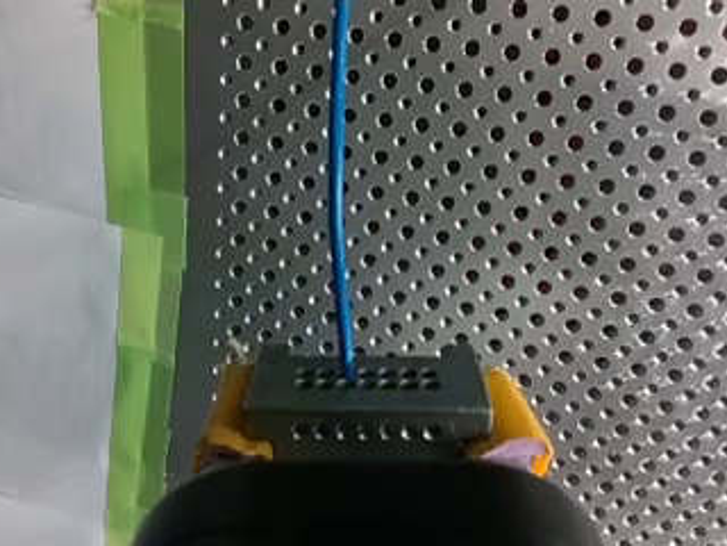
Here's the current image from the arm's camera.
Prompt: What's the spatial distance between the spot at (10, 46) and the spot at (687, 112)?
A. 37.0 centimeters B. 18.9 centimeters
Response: A.

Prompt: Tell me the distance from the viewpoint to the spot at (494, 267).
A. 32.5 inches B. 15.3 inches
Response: B.

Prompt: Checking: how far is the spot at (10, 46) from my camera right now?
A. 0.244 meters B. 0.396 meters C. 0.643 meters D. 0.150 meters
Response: B.

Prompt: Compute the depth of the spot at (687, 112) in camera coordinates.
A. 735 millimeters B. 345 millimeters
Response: B.

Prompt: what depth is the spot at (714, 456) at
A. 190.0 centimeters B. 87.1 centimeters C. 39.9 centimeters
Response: C.

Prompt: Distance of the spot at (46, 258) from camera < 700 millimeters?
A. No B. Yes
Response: B.

